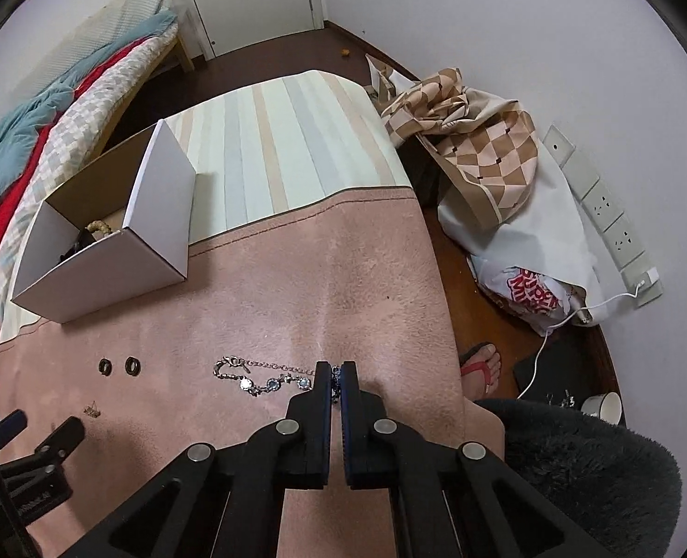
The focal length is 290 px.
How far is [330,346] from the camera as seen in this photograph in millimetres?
161

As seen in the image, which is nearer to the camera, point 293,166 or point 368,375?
point 368,375

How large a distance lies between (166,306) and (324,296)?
0.12 metres

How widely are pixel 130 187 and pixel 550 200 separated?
28.83 inches

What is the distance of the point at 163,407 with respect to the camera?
0.485ft

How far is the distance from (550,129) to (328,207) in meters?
0.66

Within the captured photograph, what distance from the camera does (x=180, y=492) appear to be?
1.59 inches

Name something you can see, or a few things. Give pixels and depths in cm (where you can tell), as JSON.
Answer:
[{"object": "chain bracelet", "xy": [263, 376]}, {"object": "striped cloth", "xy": [290, 135], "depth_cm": 24.5}]

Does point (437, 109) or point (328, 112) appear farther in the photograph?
point (437, 109)

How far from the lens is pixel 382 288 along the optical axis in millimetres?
175

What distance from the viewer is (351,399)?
0.09 metres

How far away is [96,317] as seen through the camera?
0.18 metres

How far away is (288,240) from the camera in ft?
0.64

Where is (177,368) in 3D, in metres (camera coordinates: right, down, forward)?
(-0.109, 0.058, 0.159)

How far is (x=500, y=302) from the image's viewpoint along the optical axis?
551 mm

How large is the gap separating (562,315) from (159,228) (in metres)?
0.62

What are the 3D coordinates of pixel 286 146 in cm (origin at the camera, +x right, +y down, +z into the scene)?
(-5.1, -12.2, 23.9)

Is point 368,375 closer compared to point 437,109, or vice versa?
point 368,375
